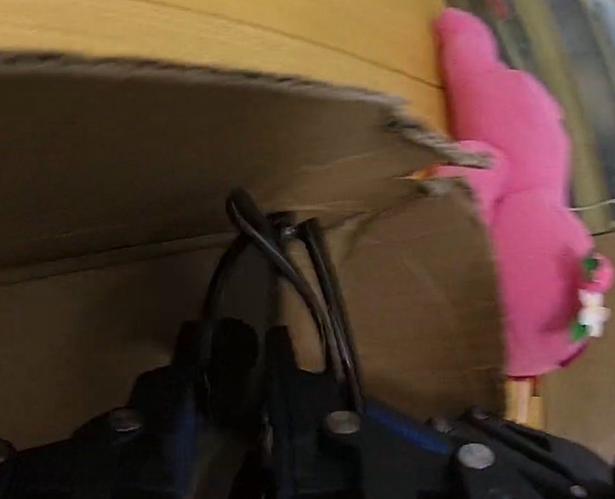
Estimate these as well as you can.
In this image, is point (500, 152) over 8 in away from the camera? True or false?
True.

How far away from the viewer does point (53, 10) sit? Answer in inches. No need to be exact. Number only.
4

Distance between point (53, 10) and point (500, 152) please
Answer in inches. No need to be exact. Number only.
12

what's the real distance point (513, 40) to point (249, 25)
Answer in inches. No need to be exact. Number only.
20

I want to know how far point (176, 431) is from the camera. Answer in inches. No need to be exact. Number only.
3

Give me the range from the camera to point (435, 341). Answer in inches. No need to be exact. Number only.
6

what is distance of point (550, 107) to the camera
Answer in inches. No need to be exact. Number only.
13

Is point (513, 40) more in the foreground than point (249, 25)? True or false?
False.

